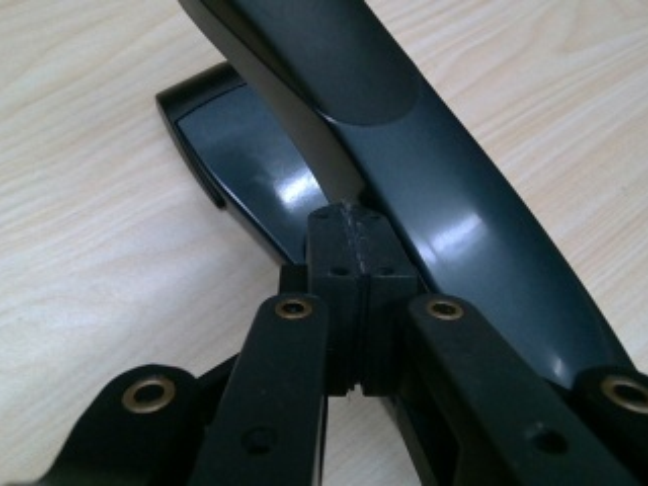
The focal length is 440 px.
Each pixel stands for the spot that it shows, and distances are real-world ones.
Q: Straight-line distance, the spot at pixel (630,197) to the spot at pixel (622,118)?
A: 49 mm
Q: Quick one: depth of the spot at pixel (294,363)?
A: 63 mm
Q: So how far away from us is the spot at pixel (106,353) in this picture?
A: 155 mm
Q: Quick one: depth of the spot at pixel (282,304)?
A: 78 mm
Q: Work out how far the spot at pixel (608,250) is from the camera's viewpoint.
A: 204 mm
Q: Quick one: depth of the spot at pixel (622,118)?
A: 236 mm
